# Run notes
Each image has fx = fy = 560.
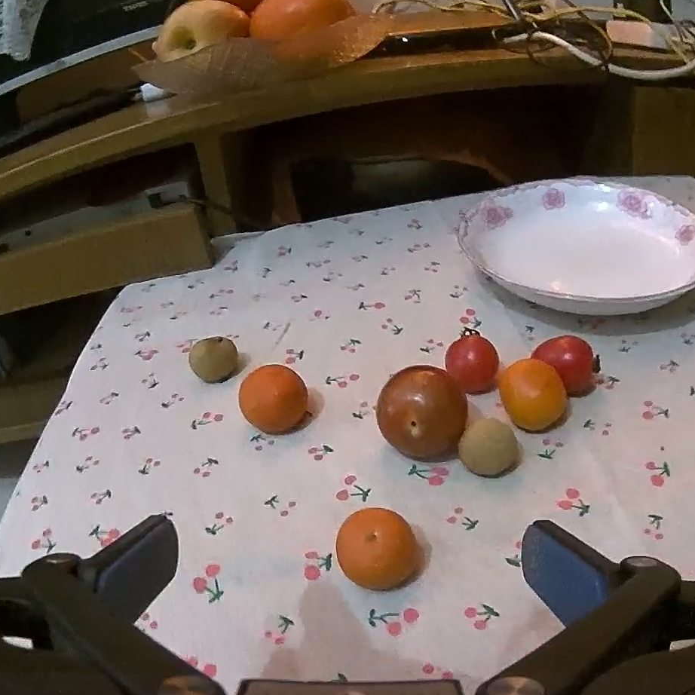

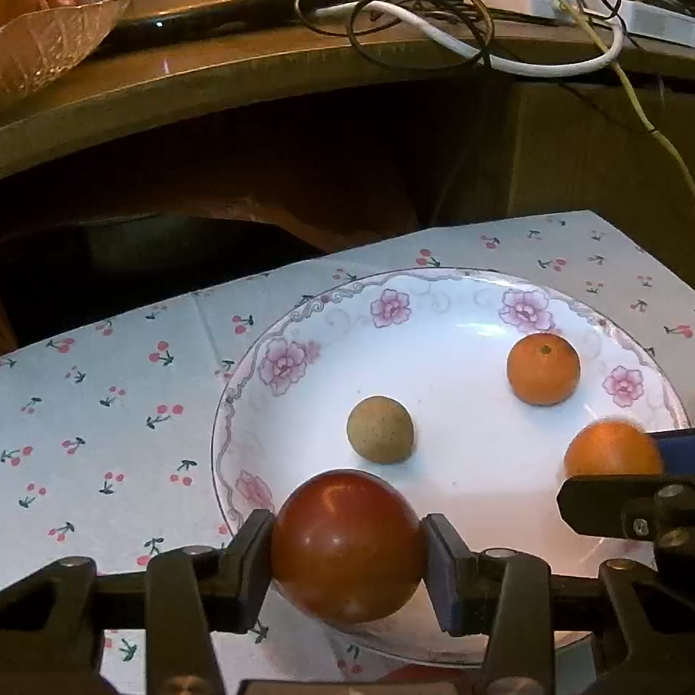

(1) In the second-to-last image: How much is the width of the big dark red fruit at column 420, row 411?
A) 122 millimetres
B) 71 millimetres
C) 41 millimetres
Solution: C)
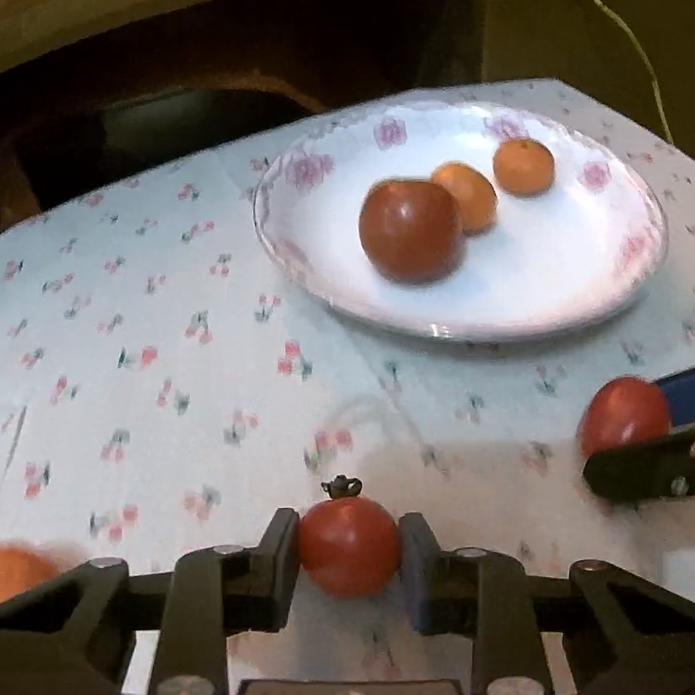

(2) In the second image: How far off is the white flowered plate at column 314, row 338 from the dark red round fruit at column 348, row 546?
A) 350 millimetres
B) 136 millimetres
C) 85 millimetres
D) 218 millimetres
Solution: B)
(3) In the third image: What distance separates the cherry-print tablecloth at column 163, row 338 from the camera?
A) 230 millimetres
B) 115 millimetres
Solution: A)
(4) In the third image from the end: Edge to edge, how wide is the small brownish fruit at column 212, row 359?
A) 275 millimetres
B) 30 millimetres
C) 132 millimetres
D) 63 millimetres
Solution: B)
